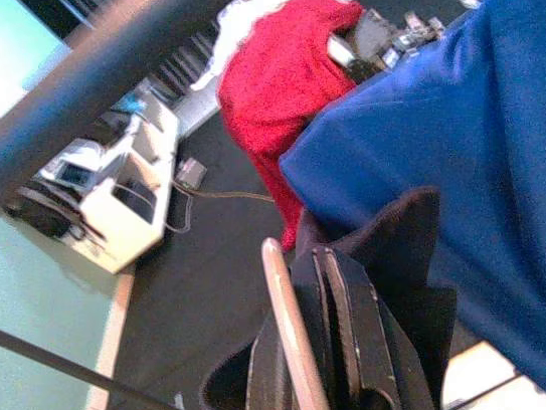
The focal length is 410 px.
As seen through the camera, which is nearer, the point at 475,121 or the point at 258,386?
the point at 258,386

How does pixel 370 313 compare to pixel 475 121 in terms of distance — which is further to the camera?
pixel 475 121

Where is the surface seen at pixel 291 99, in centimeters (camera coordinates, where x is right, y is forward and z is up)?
(5.3, 118.2, 30.6)

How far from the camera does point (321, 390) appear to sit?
6.1 cm

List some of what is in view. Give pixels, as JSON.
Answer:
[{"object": "hanger", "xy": [295, 340]}]

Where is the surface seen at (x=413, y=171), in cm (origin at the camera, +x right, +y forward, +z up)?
(6.3, 17.8, 1.5)

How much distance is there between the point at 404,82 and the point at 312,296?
0.107 metres

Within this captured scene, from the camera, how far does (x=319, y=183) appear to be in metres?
0.227

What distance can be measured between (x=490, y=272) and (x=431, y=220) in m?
0.081

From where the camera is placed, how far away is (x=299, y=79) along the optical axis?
118.7 centimetres

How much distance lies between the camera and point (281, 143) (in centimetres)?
118.3

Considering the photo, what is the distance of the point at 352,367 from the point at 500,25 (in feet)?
0.363

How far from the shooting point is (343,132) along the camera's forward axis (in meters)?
0.191

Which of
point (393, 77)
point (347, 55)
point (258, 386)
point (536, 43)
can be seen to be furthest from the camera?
point (347, 55)

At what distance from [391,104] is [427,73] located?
0.020 meters

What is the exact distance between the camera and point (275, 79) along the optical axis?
4.033ft

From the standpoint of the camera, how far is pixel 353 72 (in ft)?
3.397

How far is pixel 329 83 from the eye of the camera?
113.0 centimetres
